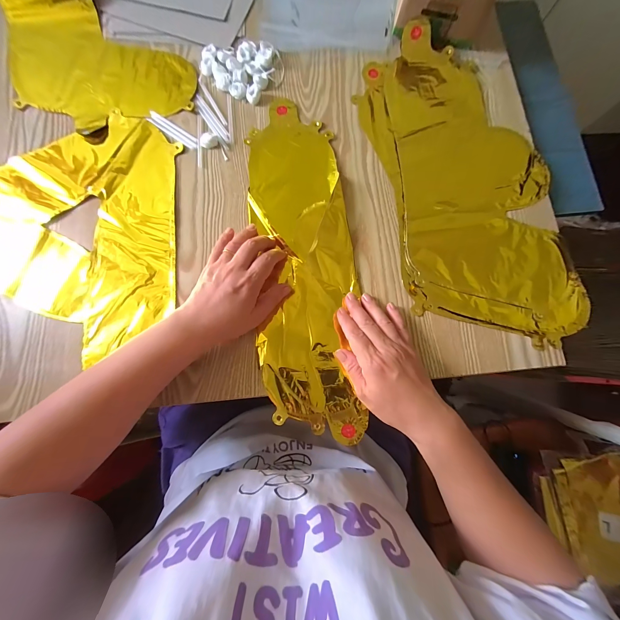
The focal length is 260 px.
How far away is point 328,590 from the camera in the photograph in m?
0.176

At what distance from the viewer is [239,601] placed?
0.165 m

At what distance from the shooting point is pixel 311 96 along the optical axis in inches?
15.70

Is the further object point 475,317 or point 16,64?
point 16,64

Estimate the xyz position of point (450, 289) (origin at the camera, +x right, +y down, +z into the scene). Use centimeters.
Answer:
(18.0, -2.7, 33.9)

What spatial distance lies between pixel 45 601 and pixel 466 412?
49.82 inches

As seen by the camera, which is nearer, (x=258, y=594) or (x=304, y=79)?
(x=258, y=594)

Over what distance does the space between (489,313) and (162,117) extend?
0.527m

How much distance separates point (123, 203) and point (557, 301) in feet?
1.918

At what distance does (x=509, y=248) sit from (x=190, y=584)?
1.528 ft

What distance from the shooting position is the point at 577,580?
0.746 feet

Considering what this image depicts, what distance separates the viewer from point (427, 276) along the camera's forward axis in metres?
0.342

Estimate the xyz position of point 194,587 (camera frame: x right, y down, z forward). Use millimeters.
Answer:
(-71, 169, 162)

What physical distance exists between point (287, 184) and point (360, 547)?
0.394 metres

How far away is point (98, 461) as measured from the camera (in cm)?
24.6

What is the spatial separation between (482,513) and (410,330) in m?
0.189

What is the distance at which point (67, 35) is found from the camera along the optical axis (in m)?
0.403

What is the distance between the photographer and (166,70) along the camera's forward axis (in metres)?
0.396

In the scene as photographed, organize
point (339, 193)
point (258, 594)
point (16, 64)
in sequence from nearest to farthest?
point (258, 594), point (339, 193), point (16, 64)

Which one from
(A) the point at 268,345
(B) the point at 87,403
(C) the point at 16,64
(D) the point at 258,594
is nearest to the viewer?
(D) the point at 258,594

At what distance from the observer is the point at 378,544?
199mm

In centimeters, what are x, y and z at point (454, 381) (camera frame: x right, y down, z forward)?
(60.6, 29.9, 111.4)

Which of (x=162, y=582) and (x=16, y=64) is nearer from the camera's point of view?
(x=162, y=582)
